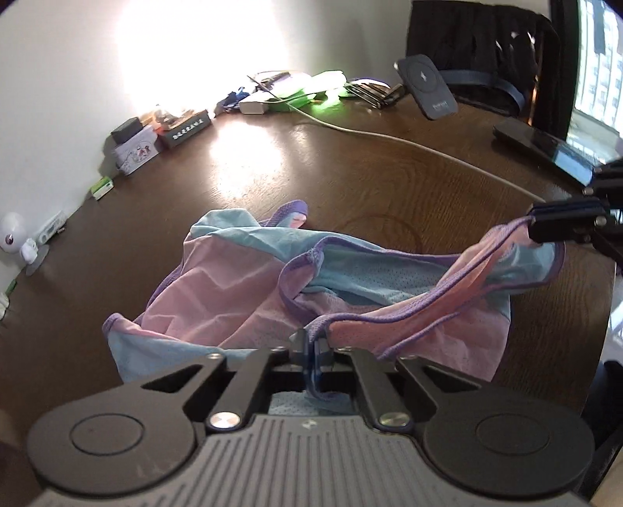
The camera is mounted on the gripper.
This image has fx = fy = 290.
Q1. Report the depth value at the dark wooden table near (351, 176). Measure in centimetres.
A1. 29.6 cm

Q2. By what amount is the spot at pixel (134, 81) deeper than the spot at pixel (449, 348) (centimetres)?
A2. 31.2 cm

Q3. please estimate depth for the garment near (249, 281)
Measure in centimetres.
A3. 21.1 cm

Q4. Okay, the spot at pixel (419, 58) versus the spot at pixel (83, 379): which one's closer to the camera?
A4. The spot at pixel (83, 379)

